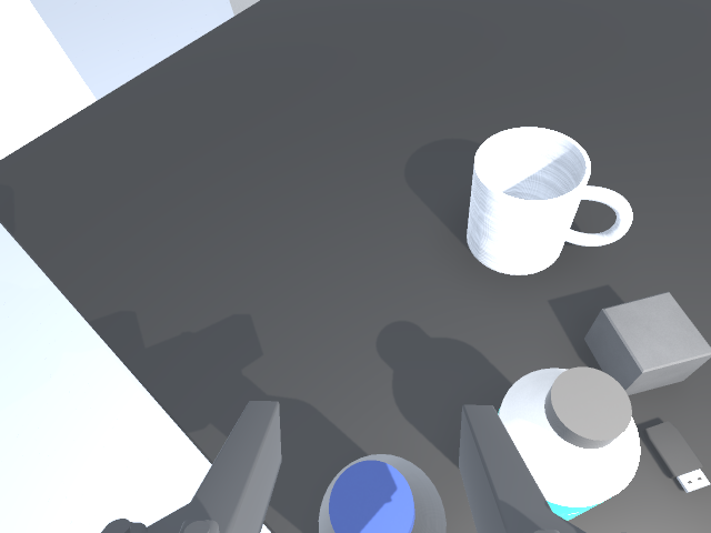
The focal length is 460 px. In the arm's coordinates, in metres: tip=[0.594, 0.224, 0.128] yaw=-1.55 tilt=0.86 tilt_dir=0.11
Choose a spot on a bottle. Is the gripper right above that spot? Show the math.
Bottle: pixel (381, 499)
Going straight down, the gripper lands at: (380, 464)
Gap right in the picture ≈ 0.000 m
Gap up in the picture ≈ -0.011 m
Picture right, in the arm's axes = (cos(yaw), sin(yaw)) = (cos(-1.55), sin(-1.55)) = (0.021, -1.000)
Picture up, in the arm's axes = (-sin(yaw), cos(yaw)) = (1.000, 0.021)
Move = gap right * picture right + gap up * picture up = 0.000 * (0.021, -1.000) + (-0.011) * (1.000, 0.021) = (-0.011, 0.000) m
Target = tip + move = (0.594, 0.224) + (-0.011, 0.000) = (0.583, 0.224) m
Distance to move = sqrt((-0.011)^2 + 0.000^2) = 0.011 m
Lined up (within 0.02 m)? 0.011 < 0.02, so yes
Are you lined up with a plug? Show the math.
Plug: pixel (676, 455)
Going straight down, the gripper lands at: (380, 464)
Gap right in the picture ≈ 0.166 m
Gap up in the picture ≈ 0.033 m
Picture right, in the arm's axes = (cos(yaw), sin(yaw)) = (cos(-1.55), sin(-1.55)) = (0.021, -1.000)
Picture up, in the arm's axes = (-sin(yaw), cos(yaw)) = (1.000, 0.021)
Move = gap right * picture right + gap up * picture up = 0.166 * (0.021, -1.000) + 0.033 * (1.000, 0.021) = (0.036, -0.165) m
Target = tip + move = (0.594, 0.224) + (0.036, -0.165) = (0.630, 0.059) m
Distance to move = sqrt(0.036^2 + (-0.165)^2) = 0.169 m
Lined up (within 0.02 m)? 0.169 >= 0.02, so no
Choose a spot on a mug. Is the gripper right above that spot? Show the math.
Mug: pixel (533, 224)
Going straight down, the gripper lands at: (380, 464)
Gap right in the picture ≈ 0.101 m
Gap up in the picture ≈ 0.173 m
Picture right, in the arm's axes = (cos(yaw), sin(yaw)) = (cos(-1.55), sin(-1.55)) = (0.021, -1.000)
Picture up, in the arm's axes = (-sin(yaw), cos(yaw)) = (1.000, 0.021)
Move = gap right * picture right + gap up * picture up = 0.101 * (0.021, -1.000) + 0.173 * (1.000, 0.021) = (0.175, -0.097) m
Target = tip + move = (0.594, 0.224) + (0.175, -0.097) = (0.769, 0.127) m
Distance to move = sqrt(0.175^2 + (-0.097)^2) = 0.200 m
Lined up (within 0.02 m)? 0.200 >= 0.02, so no
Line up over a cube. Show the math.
Cube: pixel (647, 343)
Going straight down, the gripper lands at: (380, 464)
Gap right in the picture ≈ 0.154 m
Gap up in the picture ≈ 0.089 m
Picture right, in the arm's axes = (cos(yaw), sin(yaw)) = (cos(-1.55), sin(-1.55)) = (0.021, -1.000)
Picture up, in the arm's axes = (-sin(yaw), cos(yaw)) = (1.000, 0.021)
Move = gap right * picture right + gap up * picture up = 0.154 * (0.021, -1.000) + 0.089 * (1.000, 0.021) = (0.092, -0.152) m
Target = tip + move = (0.594, 0.224) + (0.092, -0.152) = (0.686, 0.072) m
Distance to move = sqrt(0.092^2 + (-0.152)^2) = 0.178 m
Lined up to begin with (within 0.02 m)? 0.178 >= 0.02, so no
